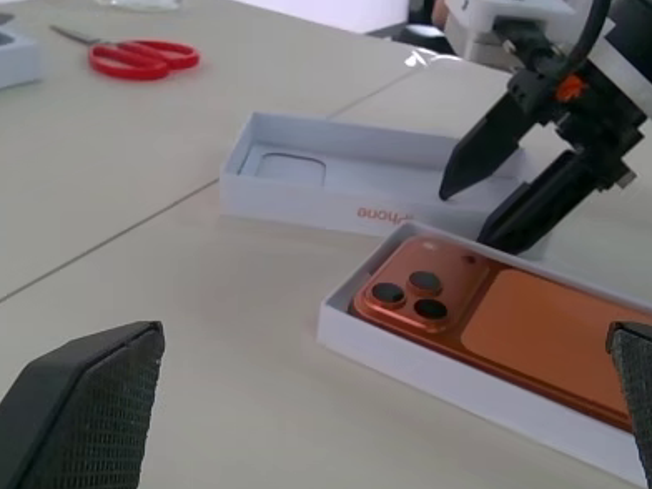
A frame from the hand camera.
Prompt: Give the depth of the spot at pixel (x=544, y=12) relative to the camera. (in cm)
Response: 28.9 cm

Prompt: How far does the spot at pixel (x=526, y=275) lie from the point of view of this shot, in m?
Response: 0.298 m

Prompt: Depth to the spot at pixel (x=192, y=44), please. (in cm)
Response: 62.3 cm

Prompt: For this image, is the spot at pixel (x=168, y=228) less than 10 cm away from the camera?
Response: no

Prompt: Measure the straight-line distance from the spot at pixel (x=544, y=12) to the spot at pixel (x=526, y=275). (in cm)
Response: 11.5 cm

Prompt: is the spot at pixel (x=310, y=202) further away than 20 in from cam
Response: no

